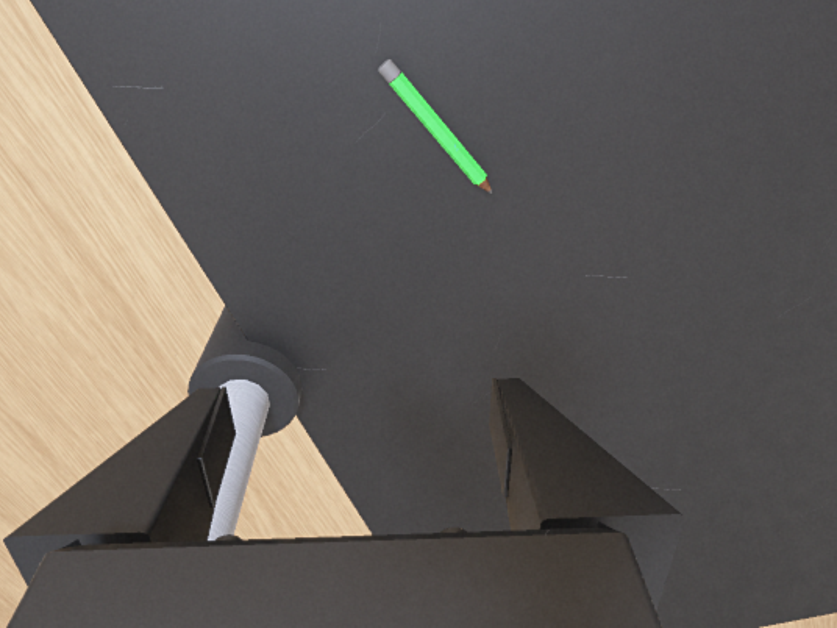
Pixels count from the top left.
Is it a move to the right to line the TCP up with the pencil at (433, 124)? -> yep
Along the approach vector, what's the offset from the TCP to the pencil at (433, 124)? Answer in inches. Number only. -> 10.7
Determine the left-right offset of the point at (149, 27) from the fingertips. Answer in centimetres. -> left: 14.0
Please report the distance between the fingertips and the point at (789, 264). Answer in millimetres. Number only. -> 425
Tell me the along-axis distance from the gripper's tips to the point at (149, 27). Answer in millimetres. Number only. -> 288
